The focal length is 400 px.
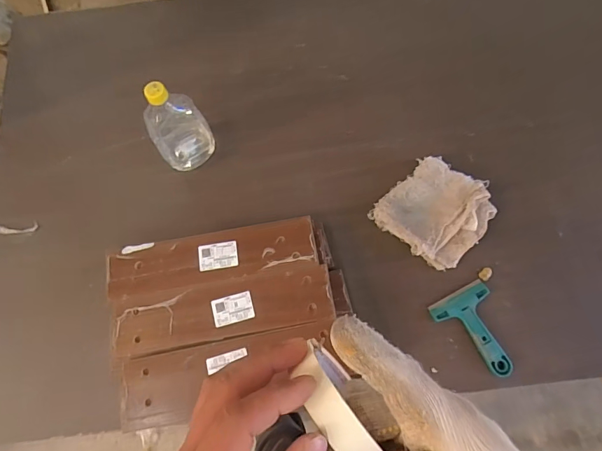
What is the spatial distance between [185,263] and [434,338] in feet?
1.36

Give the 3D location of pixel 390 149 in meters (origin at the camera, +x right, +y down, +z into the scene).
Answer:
(0.164, -0.139, 0.731)

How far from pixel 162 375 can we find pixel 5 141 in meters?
0.55

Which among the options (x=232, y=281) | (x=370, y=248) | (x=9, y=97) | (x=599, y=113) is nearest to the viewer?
(x=232, y=281)

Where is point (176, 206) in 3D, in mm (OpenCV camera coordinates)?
(-232, -36, 740)

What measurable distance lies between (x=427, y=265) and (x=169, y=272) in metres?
0.42

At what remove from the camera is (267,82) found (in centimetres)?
79.3

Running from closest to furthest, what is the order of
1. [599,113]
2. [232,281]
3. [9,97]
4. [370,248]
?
[232,281] → [370,248] → [9,97] → [599,113]

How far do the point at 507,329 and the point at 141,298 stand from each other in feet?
1.89

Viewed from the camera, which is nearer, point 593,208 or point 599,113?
point 593,208

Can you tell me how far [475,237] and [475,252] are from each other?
0.03 meters

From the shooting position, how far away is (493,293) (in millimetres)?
652

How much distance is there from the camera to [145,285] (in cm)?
61.6

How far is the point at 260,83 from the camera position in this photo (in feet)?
2.60

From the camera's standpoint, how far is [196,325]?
1.964 ft

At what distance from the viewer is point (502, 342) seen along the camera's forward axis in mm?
627

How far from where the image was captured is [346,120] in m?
0.76

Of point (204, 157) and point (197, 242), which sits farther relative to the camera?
point (204, 157)

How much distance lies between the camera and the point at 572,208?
0.66m

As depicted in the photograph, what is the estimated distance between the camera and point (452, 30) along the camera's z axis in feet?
3.21

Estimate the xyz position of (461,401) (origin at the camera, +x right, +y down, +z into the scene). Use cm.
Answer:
(9.2, 10.1, 22.8)

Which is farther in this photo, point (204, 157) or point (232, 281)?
point (204, 157)

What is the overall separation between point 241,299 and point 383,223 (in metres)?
0.27
